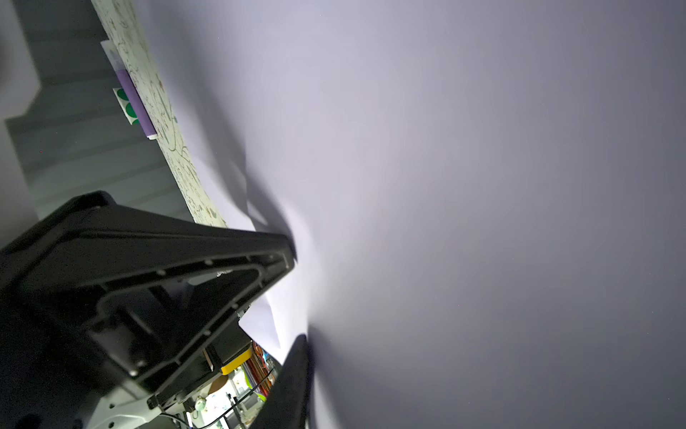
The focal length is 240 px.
Question: What distance separates the spot at pixel 156,201 from the camera (cm)?
Answer: Maybe 52.8 centimeters.

Question: Is distance camera to the spot at pixel 210,271 smaller than 13 centimeters?
Answer: Yes.

Question: Which has more distance from the camera: the spot at pixel 231,354 or the spot at pixel 113,244?
Answer: The spot at pixel 231,354 is deeper.

Question: Distance of the spot at pixel 86,138 relative to the spot at pixel 210,271 (cm)?
Answer: About 54.9 centimeters apart.

Question: Is the spot at pixel 136,265 at a shallower depth than the spot at pixel 139,88?
Answer: Yes.

Question: Looking at this photo, what's the depth of the spot at pixel 86,138 (cm)?
Answer: 43.1 centimeters from the camera.

